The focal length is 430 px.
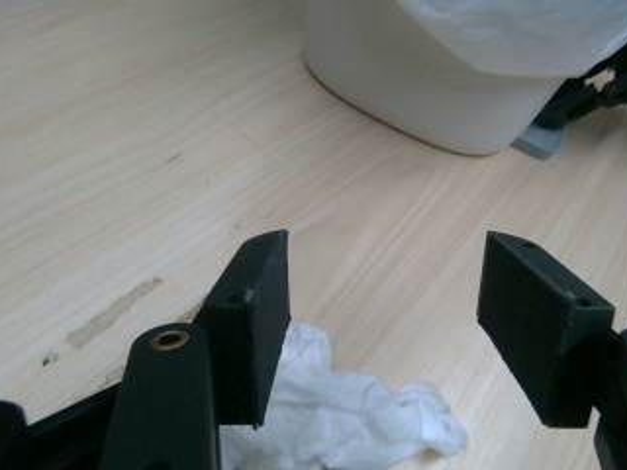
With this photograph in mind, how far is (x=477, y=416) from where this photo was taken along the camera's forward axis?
0.20m

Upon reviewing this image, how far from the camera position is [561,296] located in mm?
69

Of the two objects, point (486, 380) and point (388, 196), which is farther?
point (388, 196)

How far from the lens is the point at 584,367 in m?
0.07

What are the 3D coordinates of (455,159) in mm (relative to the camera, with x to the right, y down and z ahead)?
(100, -53, 293)

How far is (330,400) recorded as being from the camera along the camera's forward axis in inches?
6.82

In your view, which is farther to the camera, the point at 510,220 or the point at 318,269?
the point at 510,220

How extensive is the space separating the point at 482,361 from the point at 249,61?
9.96 inches

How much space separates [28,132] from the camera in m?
0.24

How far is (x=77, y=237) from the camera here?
21.4cm

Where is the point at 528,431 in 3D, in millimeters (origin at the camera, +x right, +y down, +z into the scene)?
(103, 94, 194)

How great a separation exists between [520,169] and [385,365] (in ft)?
0.62

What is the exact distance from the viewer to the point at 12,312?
190 mm

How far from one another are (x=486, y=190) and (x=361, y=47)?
0.409 ft

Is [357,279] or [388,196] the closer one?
[357,279]

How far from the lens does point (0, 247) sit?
0.21 meters

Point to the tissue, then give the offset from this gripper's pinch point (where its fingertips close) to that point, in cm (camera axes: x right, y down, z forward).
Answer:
[343, 416], offset (-0.7, 6.5, 5.7)

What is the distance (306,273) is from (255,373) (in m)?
0.15
